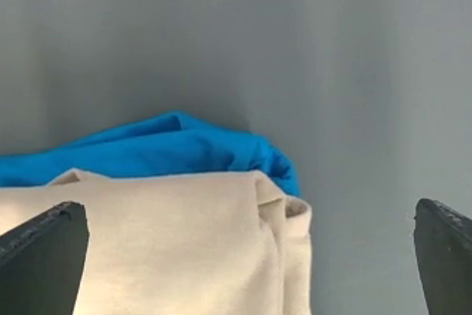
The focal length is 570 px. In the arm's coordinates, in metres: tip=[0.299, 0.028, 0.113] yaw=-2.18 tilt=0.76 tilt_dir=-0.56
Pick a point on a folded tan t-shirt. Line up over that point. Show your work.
Folded tan t-shirt: pixel (164, 302)
Going straight down, the gripper lands at: (256, 181)
Error right in the picture ~ -0.034 m
Error up in the picture ~ -0.044 m
Picture right, in the arm's axes = (cos(yaw), sin(yaw)) = (cos(-2.18), sin(-2.18)) = (-0.572, -0.820)
Picture up, in the arm's axes = (-sin(yaw), cos(yaw)) = (0.820, -0.572)
Move = error right * picture right + error up * picture up = -0.034 * (-0.572, -0.820) + (-0.044) * (0.820, -0.572) = (-0.017, 0.053) m
Target = tip + move = (0.299, 0.028) + (-0.017, 0.053) = (0.282, 0.081) m
Length of the move = sqrt((-0.017)**2 + 0.053**2) = 0.056 m
Lined up before moving (within 0.02 m)? 0.056 >= 0.02, so no
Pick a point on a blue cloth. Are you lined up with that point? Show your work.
Blue cloth: pixel (121, 151)
Going straight down, the gripper lands at: (256, 181)
Error right in the picture ~ -0.055 m
Error up in the picture ~ 0.008 m
Picture right, in the arm's axes = (cos(yaw), sin(yaw)) = (cos(-2.18), sin(-2.18)) = (-0.572, -0.820)
Picture up, in the arm's axes = (-sin(yaw), cos(yaw)) = (0.820, -0.572)
Move = error right * picture right + error up * picture up = -0.055 * (-0.572, -0.820) + 0.008 * (0.820, -0.572) = (0.038, 0.041) m
Target = tip + move = (0.299, 0.028) + (0.038, 0.041) = (0.337, 0.069) m
Length of the move = sqrt(0.038**2 + 0.041**2) = 0.056 m
Lined up (within 0.02 m)? 0.056 >= 0.02, so no
